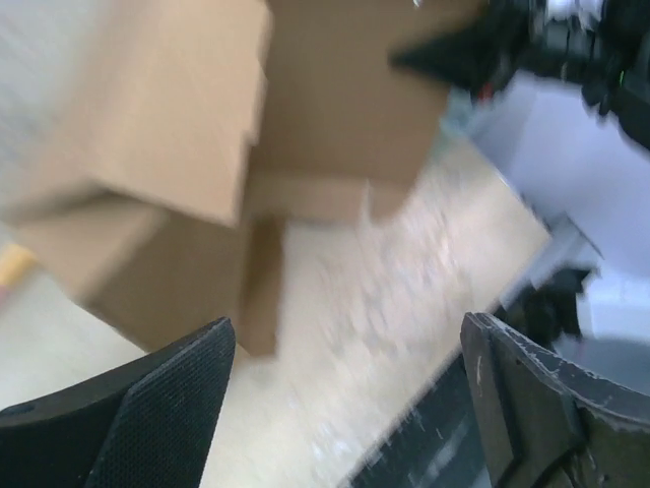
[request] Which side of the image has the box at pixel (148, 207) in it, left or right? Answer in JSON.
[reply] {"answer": "left"}
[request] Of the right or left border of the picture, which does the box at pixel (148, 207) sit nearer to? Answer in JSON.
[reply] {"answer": "left"}
